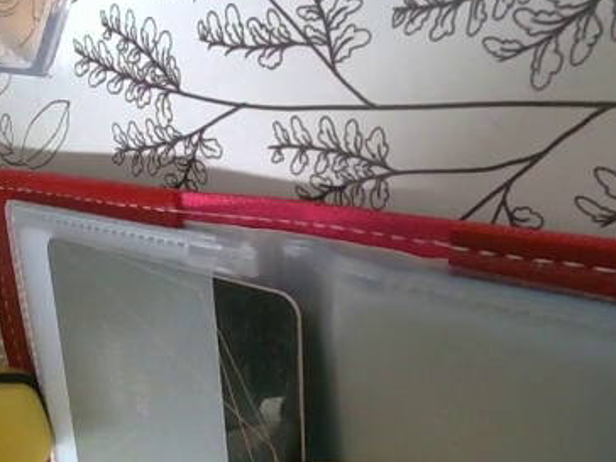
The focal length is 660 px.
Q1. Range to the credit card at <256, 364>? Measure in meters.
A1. Somewhere near 0.091 meters.

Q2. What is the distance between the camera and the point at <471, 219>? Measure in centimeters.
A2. The depth is 7.8 centimeters.

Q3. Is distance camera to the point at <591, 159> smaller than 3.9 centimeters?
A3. no

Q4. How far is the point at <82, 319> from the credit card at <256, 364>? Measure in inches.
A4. Looks like 1.6 inches.

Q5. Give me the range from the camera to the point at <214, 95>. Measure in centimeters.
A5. Somewhere near 9.7 centimeters.

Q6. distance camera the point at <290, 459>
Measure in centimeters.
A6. 9.1 centimeters.

